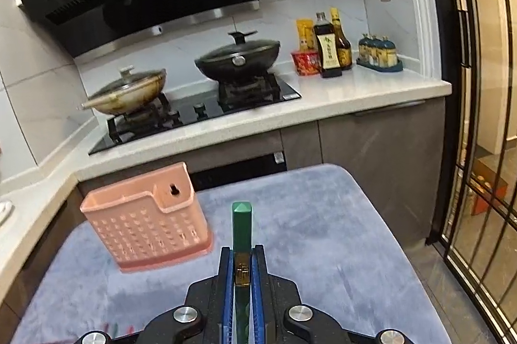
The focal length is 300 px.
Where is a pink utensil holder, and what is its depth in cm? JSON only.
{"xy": [150, 228], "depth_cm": 44.7}
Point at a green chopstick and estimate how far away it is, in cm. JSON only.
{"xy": [242, 231], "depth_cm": 11.0}
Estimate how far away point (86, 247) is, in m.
0.590
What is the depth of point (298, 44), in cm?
127.1
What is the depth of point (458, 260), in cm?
104.3
